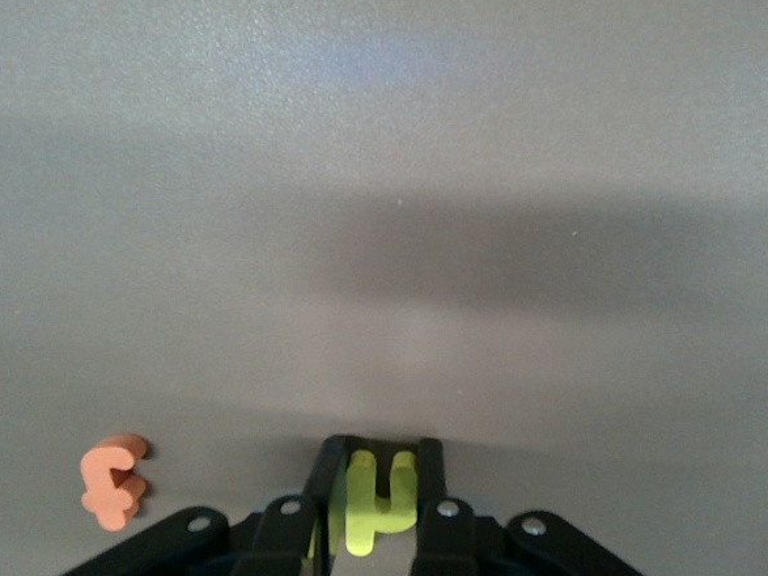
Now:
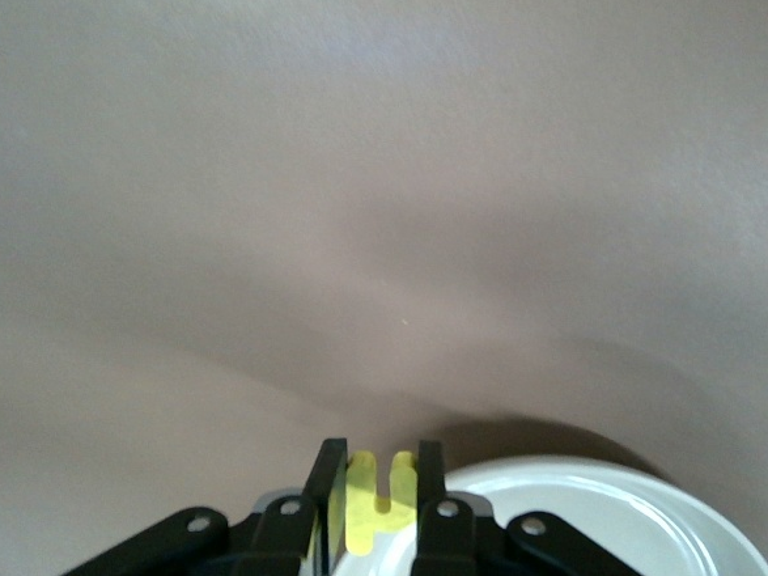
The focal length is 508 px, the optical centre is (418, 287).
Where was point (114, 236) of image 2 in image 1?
[548, 317]
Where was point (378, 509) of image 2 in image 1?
moved
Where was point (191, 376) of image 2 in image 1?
[670, 482]
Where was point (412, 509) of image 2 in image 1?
moved
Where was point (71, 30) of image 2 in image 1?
[473, 41]
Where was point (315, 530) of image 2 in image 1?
on the gripper
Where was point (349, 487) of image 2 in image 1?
moved
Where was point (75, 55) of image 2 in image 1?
[480, 74]
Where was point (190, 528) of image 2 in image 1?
on the gripper
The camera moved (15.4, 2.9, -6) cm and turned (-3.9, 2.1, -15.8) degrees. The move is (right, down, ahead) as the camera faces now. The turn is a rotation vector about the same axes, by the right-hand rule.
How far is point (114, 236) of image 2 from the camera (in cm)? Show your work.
Match in image 1: (548, 317)
Lens distortion: small
Corrected for the turn = (548, 317) rotated by (3.9, -2.1, 15.8) degrees = (520, 314)
Shift in x = 520 - 114 = 406 px
Pixels from centre = 520 - 418 = 102 px
Depth = (focal length * move right - pixels from centre * move ahead) / shift = (508 * 15.4 - 102 * (-6)) / 406 = (7823.2 - (-612)) / 406 = 8435.2 / 406 = 20.8 cm
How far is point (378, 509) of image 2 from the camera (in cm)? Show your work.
Match in image 1: it moved, so can't triangulate
Depth by eye ≈ 15.1 cm
